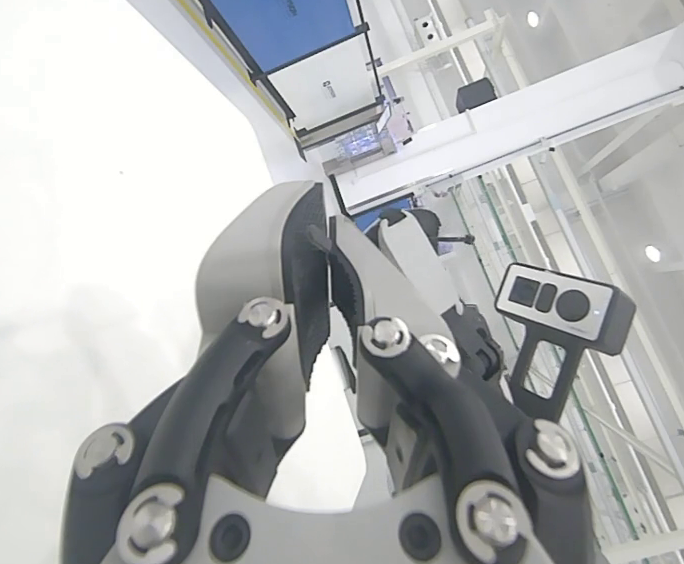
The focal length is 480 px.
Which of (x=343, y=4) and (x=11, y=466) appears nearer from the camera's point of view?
(x=11, y=466)

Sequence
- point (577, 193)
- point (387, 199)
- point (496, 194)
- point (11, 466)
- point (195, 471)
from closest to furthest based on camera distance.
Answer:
point (195, 471), point (11, 466), point (387, 199), point (577, 193), point (496, 194)

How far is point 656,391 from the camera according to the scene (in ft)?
14.76

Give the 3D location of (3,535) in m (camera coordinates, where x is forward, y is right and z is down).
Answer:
(0.181, -0.130, 0.097)

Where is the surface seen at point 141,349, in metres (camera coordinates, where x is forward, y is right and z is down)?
(0.299, -0.131, 0.043)

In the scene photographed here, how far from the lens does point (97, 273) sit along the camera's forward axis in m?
0.28

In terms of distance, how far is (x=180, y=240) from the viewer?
1.298 ft

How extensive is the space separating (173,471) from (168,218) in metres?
0.34

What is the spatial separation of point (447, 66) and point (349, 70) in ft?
6.64

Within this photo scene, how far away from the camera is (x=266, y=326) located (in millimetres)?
92

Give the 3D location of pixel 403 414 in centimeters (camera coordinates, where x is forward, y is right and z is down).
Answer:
(8.8, 1.1, 2.4)

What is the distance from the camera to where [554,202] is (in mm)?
4545

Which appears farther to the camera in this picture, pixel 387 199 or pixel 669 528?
pixel 669 528

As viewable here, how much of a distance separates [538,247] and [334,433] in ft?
15.49

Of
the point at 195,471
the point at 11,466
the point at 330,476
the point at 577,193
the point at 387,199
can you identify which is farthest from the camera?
the point at 577,193

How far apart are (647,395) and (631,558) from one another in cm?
145.3

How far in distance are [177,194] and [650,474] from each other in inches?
228.72

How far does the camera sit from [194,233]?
426 millimetres

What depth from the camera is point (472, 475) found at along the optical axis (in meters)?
0.07

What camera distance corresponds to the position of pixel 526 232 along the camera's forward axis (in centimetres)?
488.8

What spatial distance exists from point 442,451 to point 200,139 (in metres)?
0.50

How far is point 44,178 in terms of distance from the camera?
25.0 centimetres

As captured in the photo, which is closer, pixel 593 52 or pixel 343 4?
pixel 343 4
